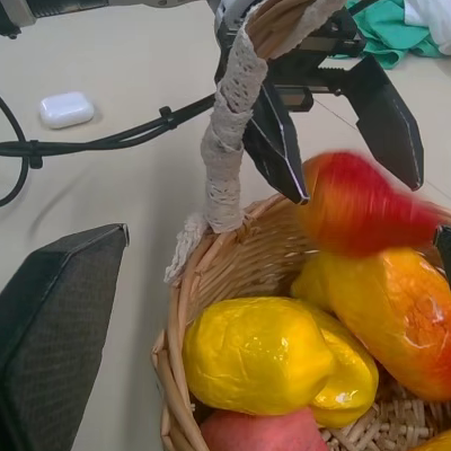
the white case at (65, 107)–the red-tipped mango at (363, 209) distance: 33.5 centimeters
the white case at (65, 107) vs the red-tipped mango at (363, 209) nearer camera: the red-tipped mango
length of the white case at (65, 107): 5.1 centimeters
